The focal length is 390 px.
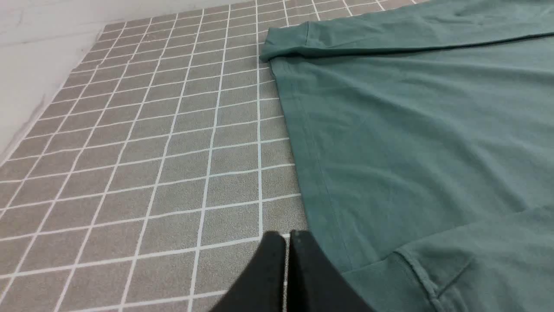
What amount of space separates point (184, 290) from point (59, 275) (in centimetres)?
9.6

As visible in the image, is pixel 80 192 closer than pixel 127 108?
Yes

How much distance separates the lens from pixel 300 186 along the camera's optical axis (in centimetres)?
31.8

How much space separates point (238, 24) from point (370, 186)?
0.40m

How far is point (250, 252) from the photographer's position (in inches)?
10.82

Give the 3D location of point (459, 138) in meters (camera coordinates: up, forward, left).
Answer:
(0.019, 0.342, -0.157)

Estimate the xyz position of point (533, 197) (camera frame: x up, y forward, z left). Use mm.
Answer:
(-26, 284, -184)

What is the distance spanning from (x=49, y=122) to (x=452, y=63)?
17.96 inches

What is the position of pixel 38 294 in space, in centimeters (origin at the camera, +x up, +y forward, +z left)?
(-9.1, 26.7, 16.4)

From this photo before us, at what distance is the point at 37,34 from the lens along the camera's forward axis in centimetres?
69.8

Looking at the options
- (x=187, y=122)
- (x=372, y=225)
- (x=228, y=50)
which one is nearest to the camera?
(x=372, y=225)

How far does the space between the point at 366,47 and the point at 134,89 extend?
0.29m

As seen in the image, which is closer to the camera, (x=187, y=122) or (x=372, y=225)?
(x=372, y=225)

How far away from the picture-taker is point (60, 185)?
0.36 m

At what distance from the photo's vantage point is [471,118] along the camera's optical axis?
360mm

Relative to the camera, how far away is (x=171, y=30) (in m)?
0.62

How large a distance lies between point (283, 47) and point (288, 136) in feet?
0.59

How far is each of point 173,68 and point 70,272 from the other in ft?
1.01

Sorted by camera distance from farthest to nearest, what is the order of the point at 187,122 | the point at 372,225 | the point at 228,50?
the point at 228,50, the point at 187,122, the point at 372,225

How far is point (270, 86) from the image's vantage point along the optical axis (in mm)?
448

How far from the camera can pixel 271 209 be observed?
0.30m

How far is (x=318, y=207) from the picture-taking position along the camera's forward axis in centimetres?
29.8
